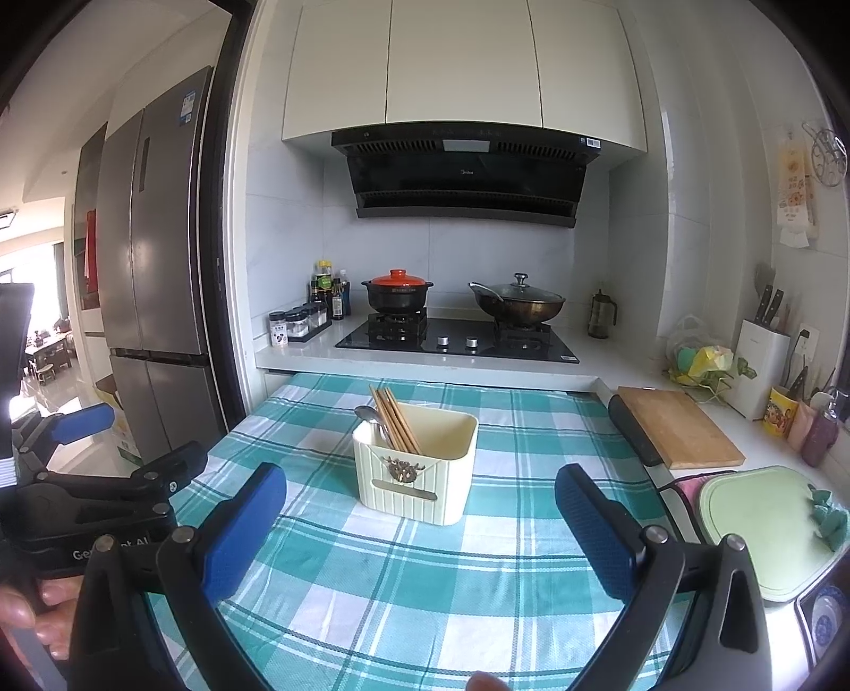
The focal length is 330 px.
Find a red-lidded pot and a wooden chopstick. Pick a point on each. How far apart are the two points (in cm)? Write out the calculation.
Red-lidded pot: pixel (397, 293), depth ≈ 106.4 cm
Wooden chopstick: pixel (388, 392), depth ≈ 52.9 cm
Offset in the image plane ≈ 28.5 cm
Depth offset = 106.4 − 52.9 = 53.5 cm
Total distance = √(offset in the image plane² + depth offset²) = √(28.5² + 53.5²) = 60.6 cm
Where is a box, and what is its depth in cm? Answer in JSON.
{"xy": [426, 488], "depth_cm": 41.4}
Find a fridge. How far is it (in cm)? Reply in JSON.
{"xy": [149, 277], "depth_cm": 86.1}
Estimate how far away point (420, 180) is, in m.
1.080
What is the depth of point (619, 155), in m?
0.828
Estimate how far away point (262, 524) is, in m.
0.095
